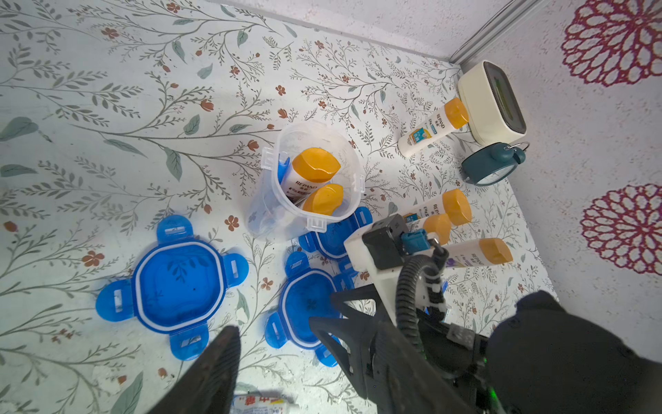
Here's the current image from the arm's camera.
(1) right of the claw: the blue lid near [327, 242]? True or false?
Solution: true
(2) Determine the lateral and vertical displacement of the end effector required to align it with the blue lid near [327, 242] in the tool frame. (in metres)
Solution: Move the gripper 0.017 m to the right and 0.095 m down.
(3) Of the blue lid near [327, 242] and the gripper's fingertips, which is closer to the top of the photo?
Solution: The blue lid near [327, 242] is closer to the top edge than the gripper's fingertips.
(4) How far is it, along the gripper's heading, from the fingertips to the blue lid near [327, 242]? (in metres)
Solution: I'd say 0.195 m.
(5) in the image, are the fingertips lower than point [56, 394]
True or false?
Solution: False.
